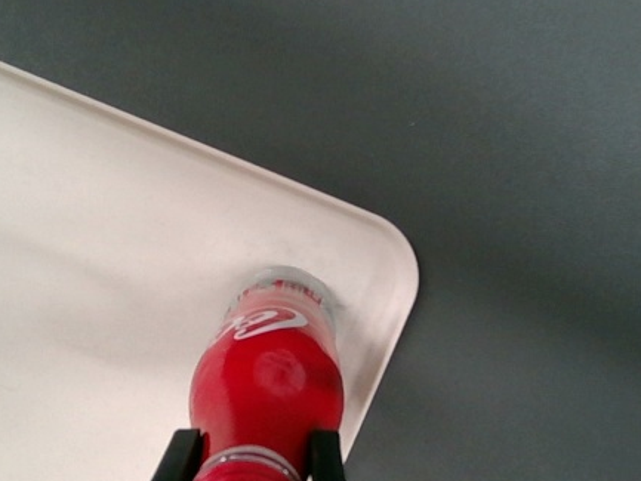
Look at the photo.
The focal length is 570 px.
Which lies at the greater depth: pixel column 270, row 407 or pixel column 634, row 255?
pixel column 634, row 255
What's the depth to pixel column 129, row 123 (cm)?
~29.5 cm
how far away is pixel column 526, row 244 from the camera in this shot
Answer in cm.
~30.8 cm
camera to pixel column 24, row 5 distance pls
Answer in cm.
~29.1 cm
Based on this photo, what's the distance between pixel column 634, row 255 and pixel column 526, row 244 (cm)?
~5.8 cm
